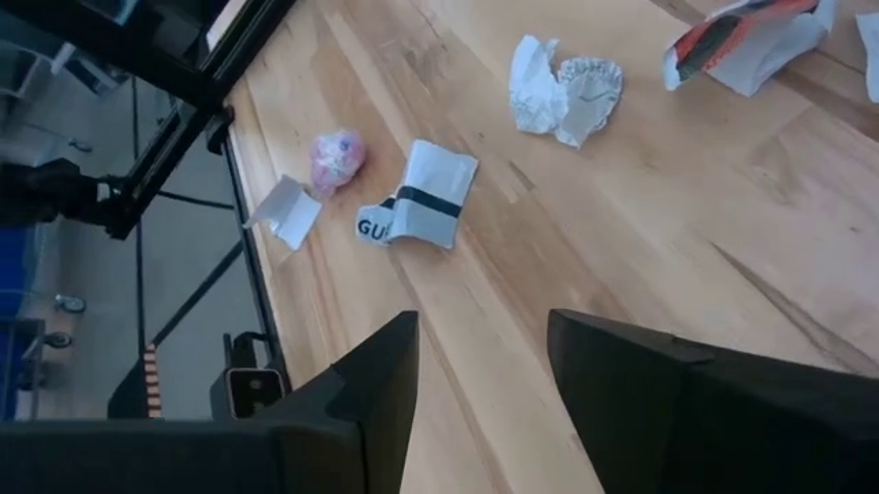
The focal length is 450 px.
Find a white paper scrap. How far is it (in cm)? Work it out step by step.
Position in the image: (289, 210)
Edges: (273, 234), (301, 185)
Size in pixels = sqrt((301 - 273)^2 + (234 - 185)^2) = 56 px
Real size ≈ 5.4 cm
Depth = focal length * real size / size in pixels = 450 * 5.4 / 56 = 43.4 cm
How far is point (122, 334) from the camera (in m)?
2.543
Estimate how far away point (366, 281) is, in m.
0.336
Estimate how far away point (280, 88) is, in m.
0.498
